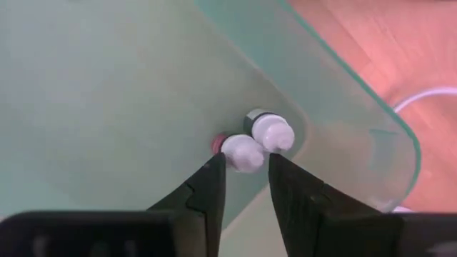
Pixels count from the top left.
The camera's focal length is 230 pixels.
How much higher or lower than the tool line is the tiny white-capped bottle near [268, 128], as seen by the wrist camera? Round it.
Answer:
up 2cm
